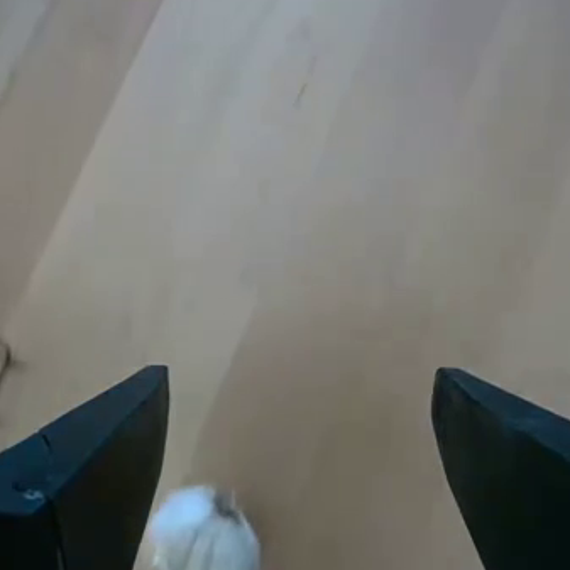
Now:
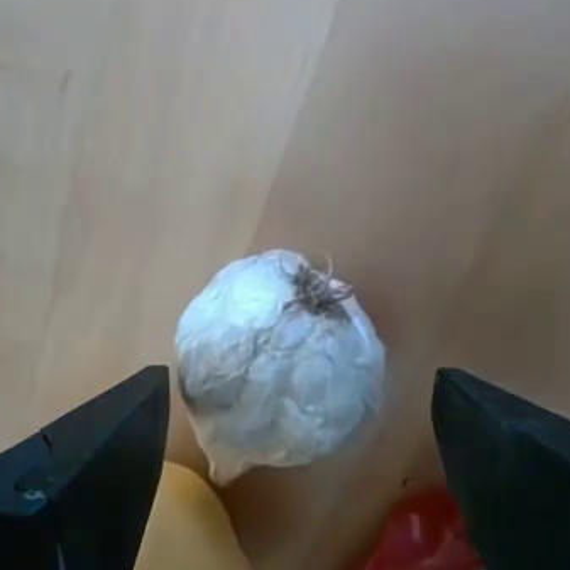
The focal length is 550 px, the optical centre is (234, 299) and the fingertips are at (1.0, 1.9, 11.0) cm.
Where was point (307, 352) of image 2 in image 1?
[221, 540]
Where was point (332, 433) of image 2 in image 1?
out of view
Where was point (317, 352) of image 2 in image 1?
[226, 540]
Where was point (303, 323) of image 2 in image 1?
[218, 523]
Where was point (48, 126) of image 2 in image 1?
[62, 406]
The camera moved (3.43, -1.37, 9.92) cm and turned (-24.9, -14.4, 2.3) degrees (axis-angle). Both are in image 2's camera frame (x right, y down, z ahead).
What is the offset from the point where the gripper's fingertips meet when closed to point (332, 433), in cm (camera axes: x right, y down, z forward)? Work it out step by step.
Match in image 1: out of view, so can't triangulate
Depth by eye ≈ 10.9 cm
Right of the camera = (x - centre x) · depth / focal length = (332 - 234) · 10.9 / 550 = 1.9 cm
Down from the camera = (y - centre y) · depth / focal length = (433 - 299) · 10.9 / 550 = 2.7 cm
From the fingertips = (right, down, depth) - fingertips = (1.9, 2.7, 10.9) - (1.0, 1.9, 11.0) = (0.9, 0.8, -0.1) cm
Between the fingers? yes
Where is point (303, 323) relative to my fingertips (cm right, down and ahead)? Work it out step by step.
Match in image 1: (218, 523)
Lens distortion: small
Without the rotation = (218, 523) rotated by (24.9, 14.4, -2.3) degrees = (360, 272)
Parallax in x = 360 - 303 = 57 px
Pixels from centre = 360 - 234 = 126 px
Depth = (focal length · move right - pixels from centre · move ahead) / parallax = (550 · 3.43 - 126 · 9.92) / 57 = (1886.5 - 1249.92) / 57 = 636.58 / 57 = 11.2 cm
Right of the camera = (x - centre x) · depth / focal length = (303 - 234) · 11.2 / 550 = 1.4 cm
Down from the camera = (y - centre y) · depth / focal length = (323 - 299) · 11.2 / 550 = 0.5 cm
From the fingertips = (right, down, depth) - fingertips = (1.4, 0.5, 11.2) - (1.0, 1.9, 11.0) = (0.4, -1.4, 0.2) cm
Between the fingers? maybe
